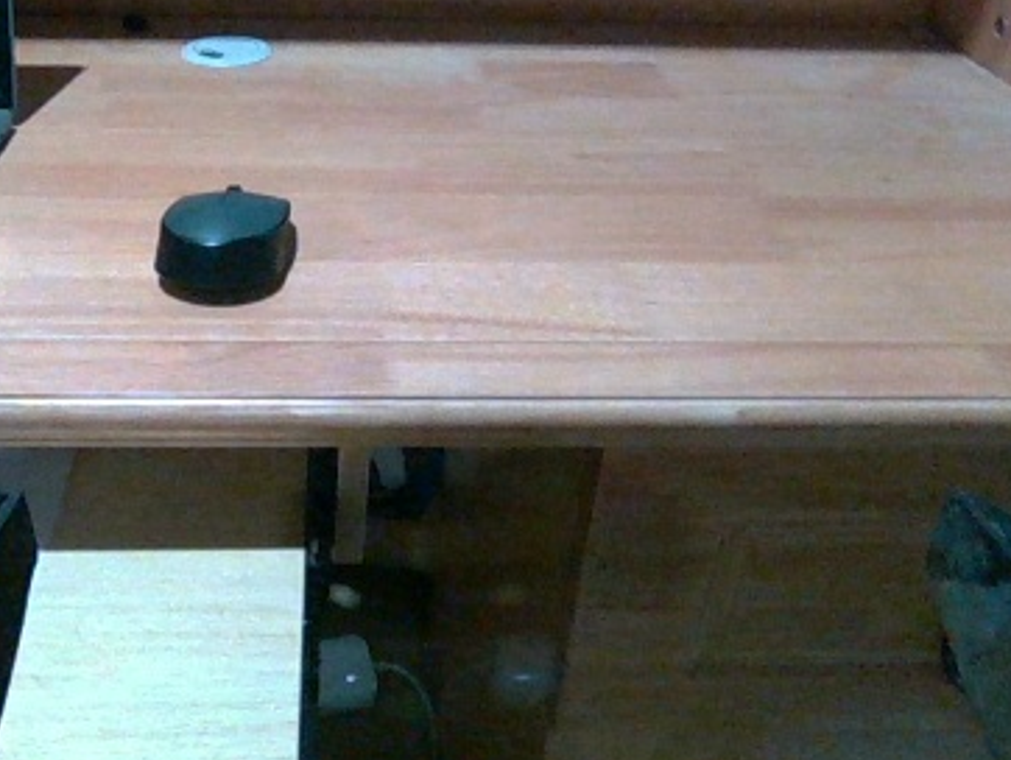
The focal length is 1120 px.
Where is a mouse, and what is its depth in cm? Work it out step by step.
Position in the image: (227, 247)
Endpoints: (157, 244), (294, 244)
Size in pixels = 294 - 157 = 137 px
Real size ≈ 6.2 cm
Distance = focal length × real size / size in pixels = 1120 × 6.2 / 137 = 50.7 cm
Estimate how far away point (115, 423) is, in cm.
43.0
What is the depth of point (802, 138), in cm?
67.1
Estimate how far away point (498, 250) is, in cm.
54.8
